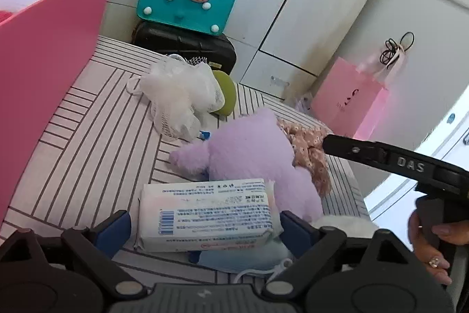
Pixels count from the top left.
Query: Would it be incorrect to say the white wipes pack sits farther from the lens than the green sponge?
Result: yes
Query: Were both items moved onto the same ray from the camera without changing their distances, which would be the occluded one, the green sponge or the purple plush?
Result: the green sponge
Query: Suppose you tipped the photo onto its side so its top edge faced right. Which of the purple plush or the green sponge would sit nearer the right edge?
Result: the green sponge
